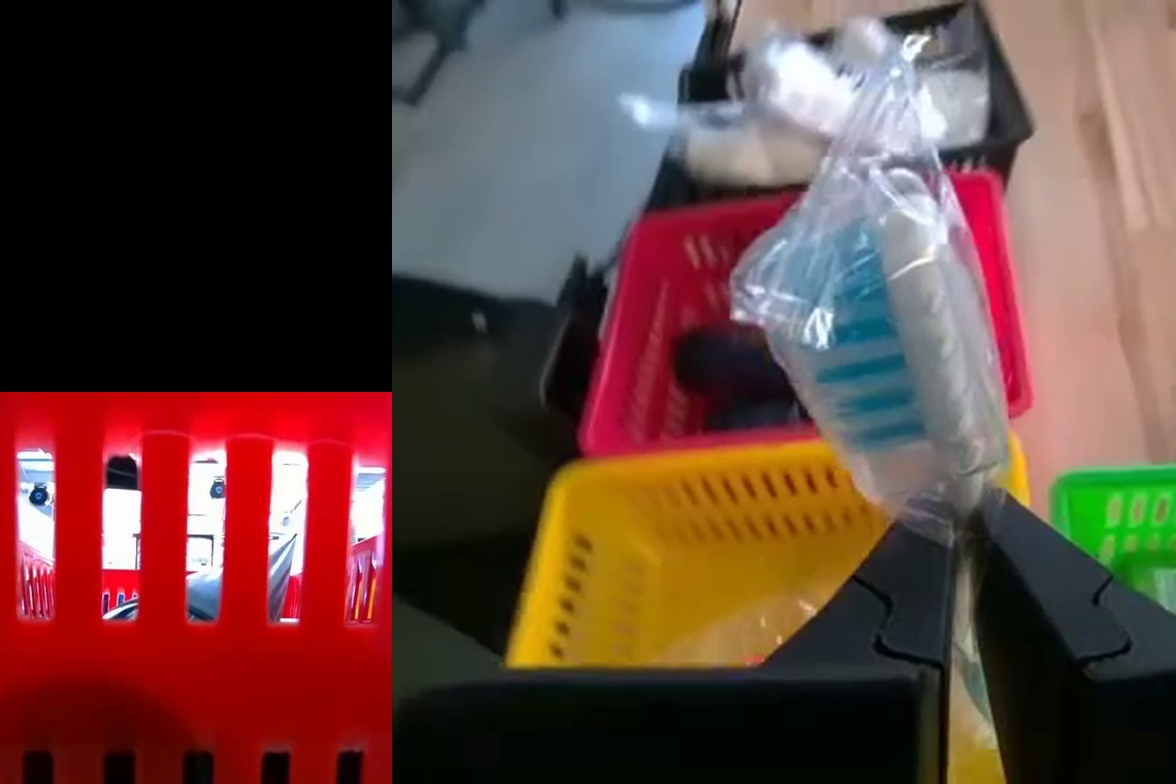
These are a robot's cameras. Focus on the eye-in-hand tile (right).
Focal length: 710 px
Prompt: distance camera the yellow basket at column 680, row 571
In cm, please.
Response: 27 centimetres

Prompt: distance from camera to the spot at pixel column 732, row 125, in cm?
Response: 29 centimetres

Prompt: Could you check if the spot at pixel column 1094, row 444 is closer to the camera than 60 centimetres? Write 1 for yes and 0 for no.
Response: 1

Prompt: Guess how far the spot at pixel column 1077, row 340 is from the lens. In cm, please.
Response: 28 centimetres

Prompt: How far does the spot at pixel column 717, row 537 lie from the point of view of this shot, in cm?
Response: 27 centimetres

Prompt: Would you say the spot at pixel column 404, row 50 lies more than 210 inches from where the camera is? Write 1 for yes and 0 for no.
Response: 0

